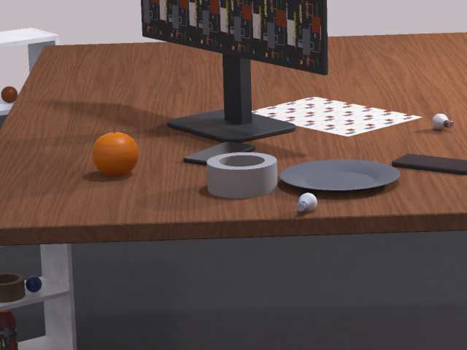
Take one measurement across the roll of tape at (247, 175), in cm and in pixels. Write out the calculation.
Actual span ≈ 11.3 cm
Opposite edges: (207, 175), (276, 175)
Apparent span = 276 - 207 = 69 px
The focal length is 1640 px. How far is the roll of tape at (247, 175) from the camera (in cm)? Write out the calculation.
Depth = focal length · actual span / apparent span = 1640 · 11.3 / 69 = 268.6 cm
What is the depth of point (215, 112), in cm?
323.1
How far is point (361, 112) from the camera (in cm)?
323.7
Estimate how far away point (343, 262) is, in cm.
506.8
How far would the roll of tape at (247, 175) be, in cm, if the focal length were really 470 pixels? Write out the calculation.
Depth = focal length · actual span / apparent span = 470 · 11.3 / 69 = 77.0 cm
